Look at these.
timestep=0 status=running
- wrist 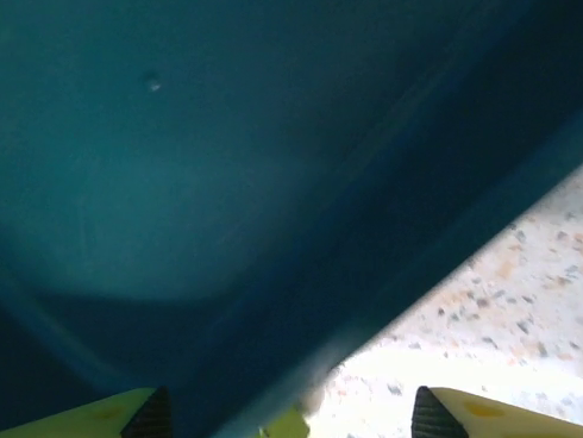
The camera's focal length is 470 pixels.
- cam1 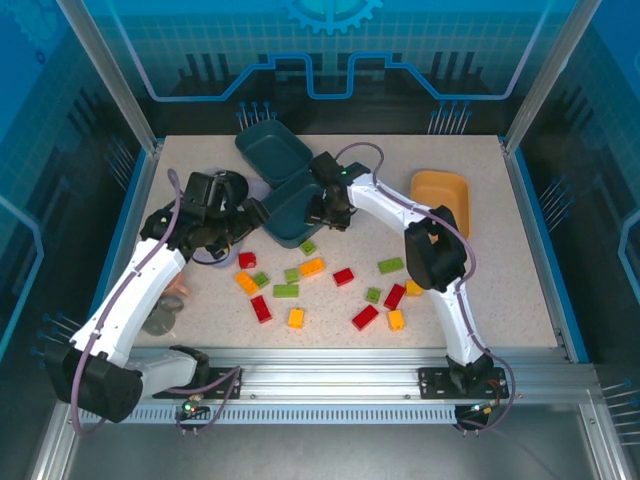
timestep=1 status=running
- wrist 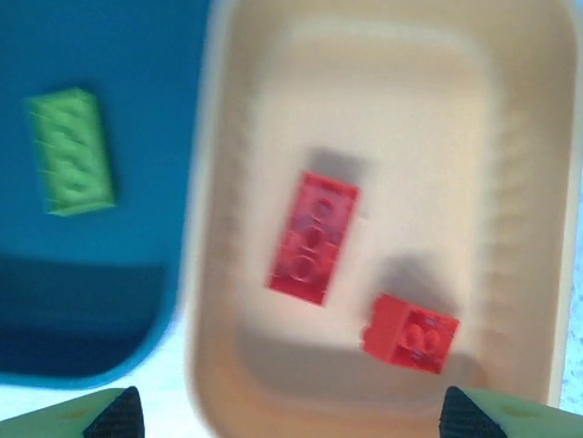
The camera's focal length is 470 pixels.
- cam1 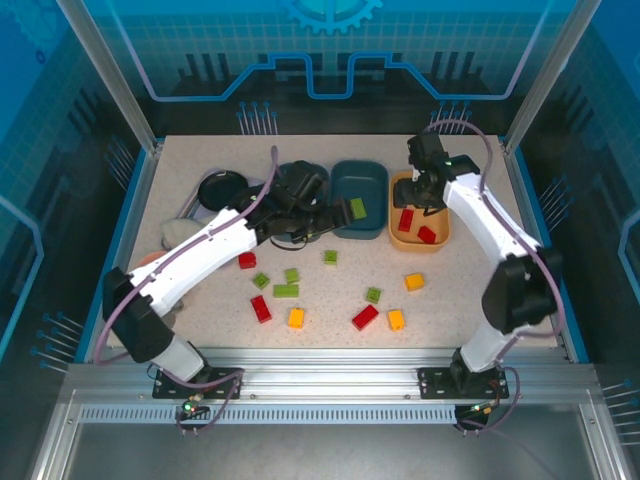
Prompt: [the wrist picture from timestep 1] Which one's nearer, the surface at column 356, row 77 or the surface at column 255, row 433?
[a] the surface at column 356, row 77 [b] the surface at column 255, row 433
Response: [b] the surface at column 255, row 433

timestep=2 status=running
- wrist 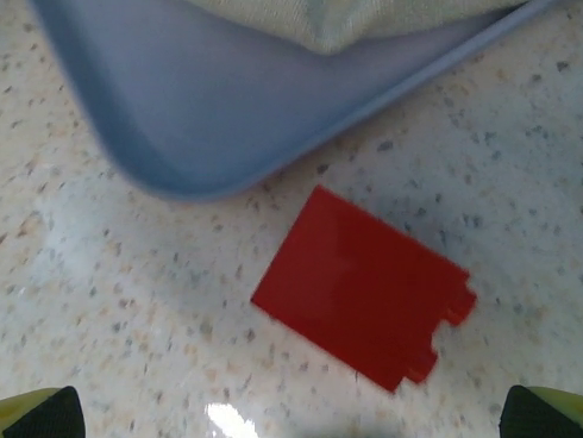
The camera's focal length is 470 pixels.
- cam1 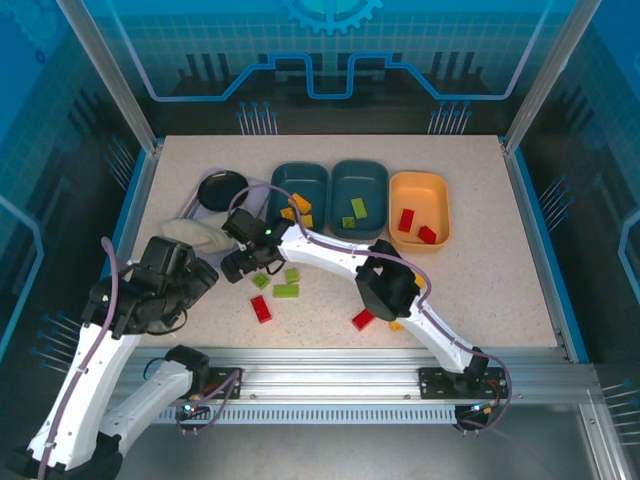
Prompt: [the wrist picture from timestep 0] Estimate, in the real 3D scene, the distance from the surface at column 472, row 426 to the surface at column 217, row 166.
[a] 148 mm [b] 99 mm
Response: [b] 99 mm

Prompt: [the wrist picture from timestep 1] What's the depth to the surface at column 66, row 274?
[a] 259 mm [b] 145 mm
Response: [a] 259 mm

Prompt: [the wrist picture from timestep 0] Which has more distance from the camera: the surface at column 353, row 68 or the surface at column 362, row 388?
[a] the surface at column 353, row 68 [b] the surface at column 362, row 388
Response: [b] the surface at column 362, row 388

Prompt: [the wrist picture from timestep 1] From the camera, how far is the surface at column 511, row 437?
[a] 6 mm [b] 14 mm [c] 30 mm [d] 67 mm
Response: [d] 67 mm

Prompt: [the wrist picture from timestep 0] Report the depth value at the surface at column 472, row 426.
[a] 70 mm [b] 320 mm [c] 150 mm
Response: [a] 70 mm

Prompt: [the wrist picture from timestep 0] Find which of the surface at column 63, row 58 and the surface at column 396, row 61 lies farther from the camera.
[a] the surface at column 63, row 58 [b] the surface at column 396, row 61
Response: [a] the surface at column 63, row 58

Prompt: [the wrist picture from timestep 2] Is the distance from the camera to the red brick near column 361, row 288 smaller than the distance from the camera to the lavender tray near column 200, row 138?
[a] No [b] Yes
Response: [b] Yes

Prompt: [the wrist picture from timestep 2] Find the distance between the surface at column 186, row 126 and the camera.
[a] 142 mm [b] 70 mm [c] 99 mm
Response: [a] 142 mm

